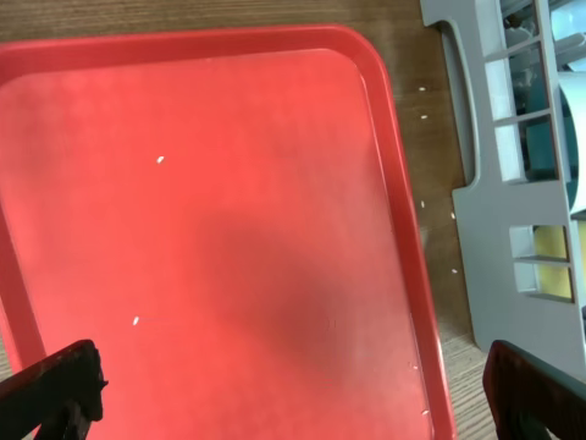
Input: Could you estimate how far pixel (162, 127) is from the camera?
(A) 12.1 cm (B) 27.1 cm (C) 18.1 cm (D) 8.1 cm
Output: (B)
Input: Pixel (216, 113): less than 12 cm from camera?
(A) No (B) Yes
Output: (A)
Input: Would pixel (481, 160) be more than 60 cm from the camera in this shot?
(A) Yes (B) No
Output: (B)
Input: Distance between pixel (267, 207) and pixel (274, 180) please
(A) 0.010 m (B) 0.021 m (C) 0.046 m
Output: (B)
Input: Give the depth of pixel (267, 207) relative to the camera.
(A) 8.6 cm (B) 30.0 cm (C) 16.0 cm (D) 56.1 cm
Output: (B)
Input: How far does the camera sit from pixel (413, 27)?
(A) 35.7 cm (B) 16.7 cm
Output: (A)
